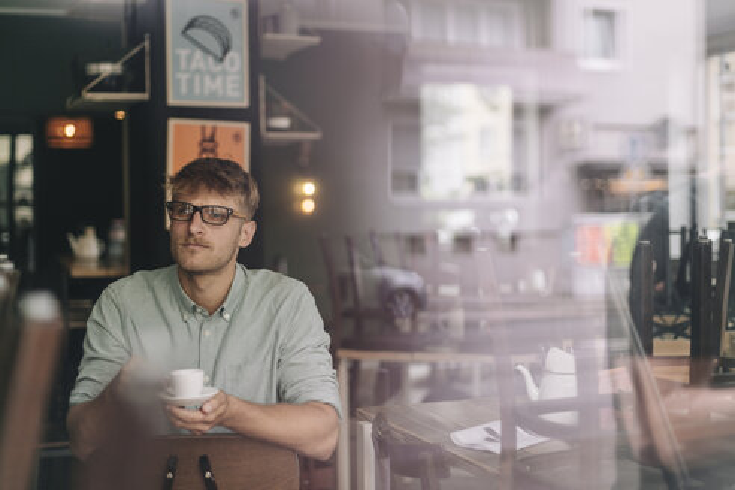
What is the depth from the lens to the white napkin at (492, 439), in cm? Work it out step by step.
Opposite edges: (449, 434), (549, 439)
Real size across the view: about 25.5 cm
Size in pixels = sqrt((549 - 449)^2 + (439 - 434)^2) = 100 px
Focal length: about 790 px
Depth = focal length * real size / size in pixels = 790 * 25.5 / 100 = 201.4 cm
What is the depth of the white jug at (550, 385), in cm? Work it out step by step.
Opposite edges: (552, 345), (552, 422)
Real size across the view: about 19.7 cm
Size in pixels = 422 - 345 = 77 px
Depth = focal length * real size / size in pixels = 790 * 19.7 / 77 = 202.1 cm
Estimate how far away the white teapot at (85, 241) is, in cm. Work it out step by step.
Opposite edges: (84, 227), (97, 260)
Real size across the view: about 26.5 cm
Size in pixels = sqrt((97 - 84)^2 + (260 - 227)^2) = 35 px
Depth = focal length * real size / size in pixels = 790 * 26.5 / 35 = 598.1 cm
